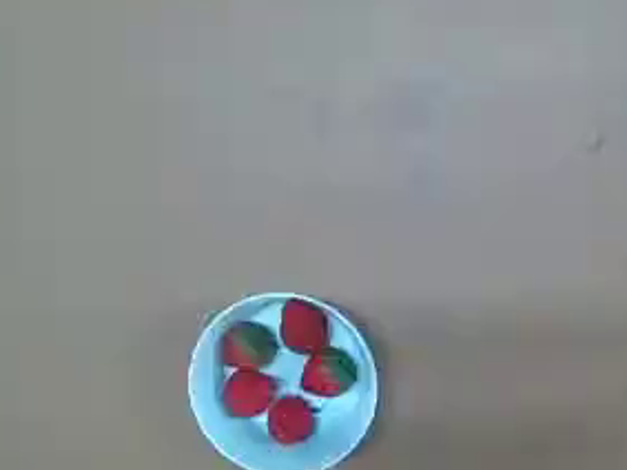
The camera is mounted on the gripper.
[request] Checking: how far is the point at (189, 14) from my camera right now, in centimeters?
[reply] 58.6 cm
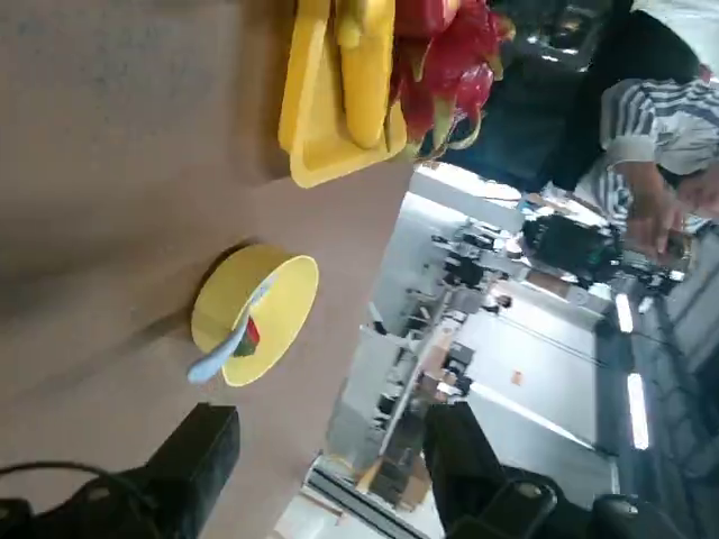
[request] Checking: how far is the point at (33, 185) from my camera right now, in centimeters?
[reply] 18.5 cm
